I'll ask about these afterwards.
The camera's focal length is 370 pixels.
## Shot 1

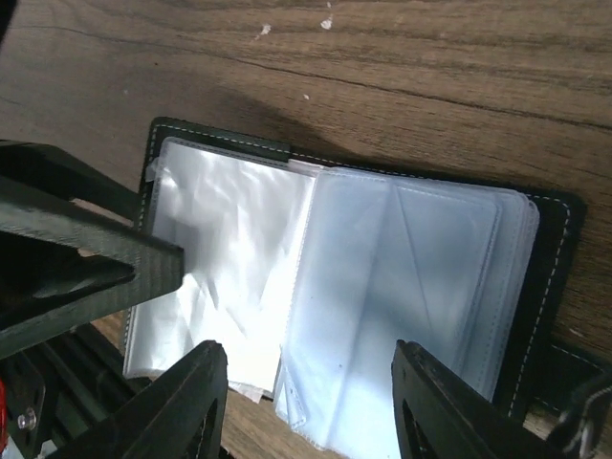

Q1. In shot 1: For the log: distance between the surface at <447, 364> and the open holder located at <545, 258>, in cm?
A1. 4.2

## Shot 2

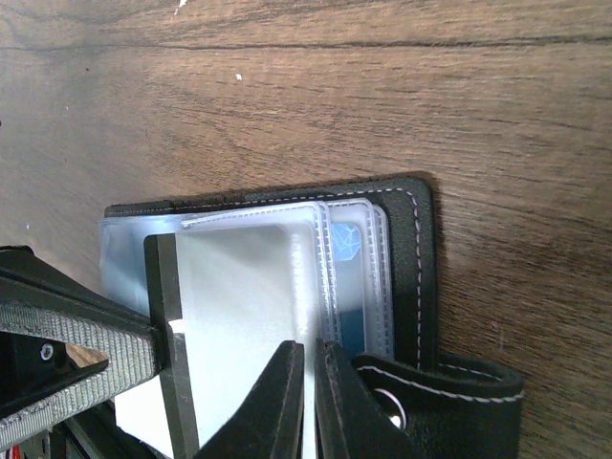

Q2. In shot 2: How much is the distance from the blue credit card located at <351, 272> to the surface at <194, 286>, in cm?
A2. 5.3

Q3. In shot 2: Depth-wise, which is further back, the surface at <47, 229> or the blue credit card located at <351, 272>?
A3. surface at <47, 229>

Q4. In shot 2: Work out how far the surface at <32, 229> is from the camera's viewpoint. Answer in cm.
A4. 25.3

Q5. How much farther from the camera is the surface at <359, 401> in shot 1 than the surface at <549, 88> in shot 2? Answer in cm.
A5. 5.1

